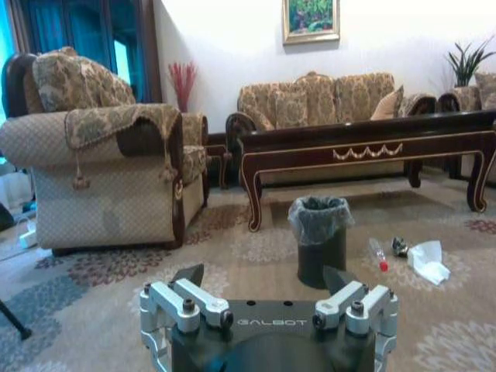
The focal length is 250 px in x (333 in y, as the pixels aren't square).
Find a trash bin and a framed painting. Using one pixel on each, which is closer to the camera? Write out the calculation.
Trash bin: pixel (319, 220), depth: about 101.9 cm
Framed painting: pixel (311, 21), depth: about 342.4 cm
Comparison: 101.9 < 342.4
Answer: trash bin
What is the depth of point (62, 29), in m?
3.18
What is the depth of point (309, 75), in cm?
339.2
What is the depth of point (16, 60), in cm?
140.7
